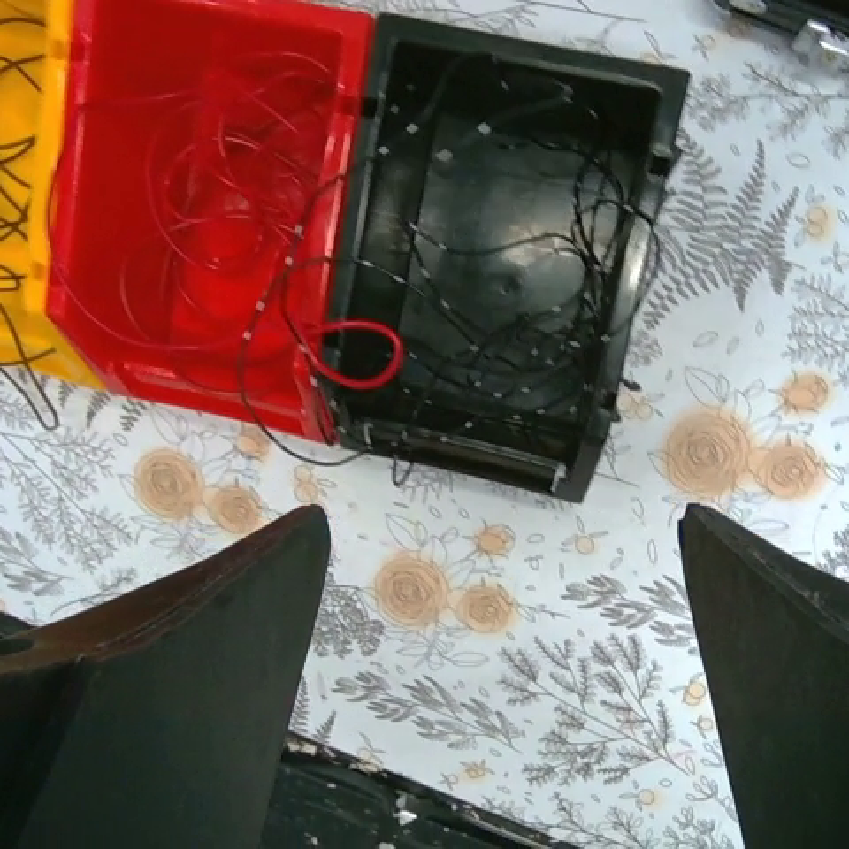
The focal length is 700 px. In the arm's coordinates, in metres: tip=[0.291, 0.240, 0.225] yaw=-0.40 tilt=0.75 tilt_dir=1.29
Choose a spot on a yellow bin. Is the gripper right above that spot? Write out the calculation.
Yellow bin: at (4, 45)
Where the gripper would land: (556, 420)
Gap right in the picture ≈ -0.278 m
Gap up in the picture ≈ 0.188 m
Picture right, in the arm's axes = (cos(yaw), sin(yaw)) = (cos(-0.40), sin(-0.40)) = (0.921, -0.389)
Picture up, in the arm's axes = (-sin(yaw), cos(yaw)) = (0.389, 0.921)
Move = gap right * picture right + gap up * picture up = -0.278 * (0.921, -0.389) + 0.188 * (0.389, 0.921) = (-0.183, 0.281) m
Target = tip + move = (0.291, 0.240) + (-0.183, 0.281) = (0.108, 0.521) m
Distance to move = sqrt((-0.183)^2 + 0.281^2) = 0.335 m
Lined up (within 0.02 m)? 0.335 >= 0.02, so no
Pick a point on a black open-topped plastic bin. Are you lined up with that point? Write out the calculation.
Black open-topped plastic bin: at (506, 181)
Where the gripper would land: (556, 420)
Gap right in the picture ≈ -0.025 m
Gap up in the picture ≈ 0.115 m
Picture right, in the arm's axes = (cos(yaw), sin(yaw)) = (cos(-0.40), sin(-0.40)) = (0.921, -0.389)
Picture up, in the arm's axes = (-sin(yaw), cos(yaw)) = (0.389, 0.921)
Move = gap right * picture right + gap up * picture up = -0.025 * (0.921, -0.389) + 0.115 * (0.389, 0.921) = (0.022, 0.116) m
Target = tip + move = (0.291, 0.240) + (0.022, 0.116) = (0.313, 0.356) m
Distance to move = sqrt(0.022^2 + 0.116^2) = 0.118 m
Lined up (within 0.02 m)? 0.118 >= 0.02, so no
